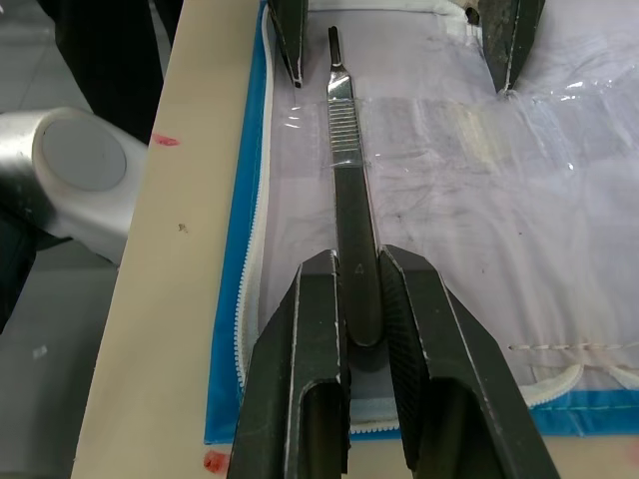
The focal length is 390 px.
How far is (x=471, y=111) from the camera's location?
13.2 centimetres

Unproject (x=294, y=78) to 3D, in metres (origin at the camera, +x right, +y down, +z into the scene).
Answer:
(-0.009, -0.054, 0.136)

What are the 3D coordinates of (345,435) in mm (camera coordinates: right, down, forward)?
(4, 33, 64)

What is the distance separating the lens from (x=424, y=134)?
0.127 m

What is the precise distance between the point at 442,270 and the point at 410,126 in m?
0.053

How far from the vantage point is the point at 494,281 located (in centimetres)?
10.1

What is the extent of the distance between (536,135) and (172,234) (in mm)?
118

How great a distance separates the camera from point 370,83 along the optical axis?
0.456ft

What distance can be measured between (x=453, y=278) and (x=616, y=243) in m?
0.049

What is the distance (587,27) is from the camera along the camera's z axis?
0.140 metres

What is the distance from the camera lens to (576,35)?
0.458 ft

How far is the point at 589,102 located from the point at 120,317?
0.520 ft

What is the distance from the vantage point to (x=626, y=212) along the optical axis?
0.364 feet

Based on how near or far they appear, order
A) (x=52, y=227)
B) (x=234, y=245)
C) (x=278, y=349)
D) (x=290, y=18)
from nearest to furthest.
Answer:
(x=278, y=349) < (x=234, y=245) < (x=290, y=18) < (x=52, y=227)

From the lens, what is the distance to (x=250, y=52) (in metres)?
0.152

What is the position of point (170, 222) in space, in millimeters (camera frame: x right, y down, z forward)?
(-43, -4, 114)

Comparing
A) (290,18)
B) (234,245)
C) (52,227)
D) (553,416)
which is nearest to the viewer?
(553,416)

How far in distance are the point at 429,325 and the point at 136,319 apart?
0.241 feet

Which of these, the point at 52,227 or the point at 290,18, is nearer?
the point at 290,18

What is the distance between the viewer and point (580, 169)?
0.119m

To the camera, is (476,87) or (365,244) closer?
(365,244)

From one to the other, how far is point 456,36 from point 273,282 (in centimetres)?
12.4

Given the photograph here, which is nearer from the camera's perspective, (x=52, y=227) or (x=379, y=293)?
(x=379, y=293)
